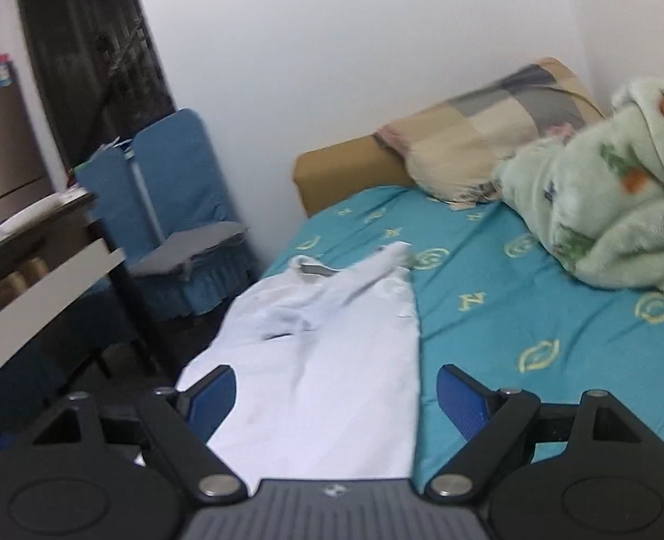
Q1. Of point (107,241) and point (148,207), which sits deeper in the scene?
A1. point (148,207)

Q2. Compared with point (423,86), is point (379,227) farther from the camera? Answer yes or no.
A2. no

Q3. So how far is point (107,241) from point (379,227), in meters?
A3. approximately 0.72 m

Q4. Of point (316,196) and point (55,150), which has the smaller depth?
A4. point (316,196)

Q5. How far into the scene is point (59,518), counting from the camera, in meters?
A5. approximately 0.04 m

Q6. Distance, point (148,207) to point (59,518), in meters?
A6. approximately 1.84 m

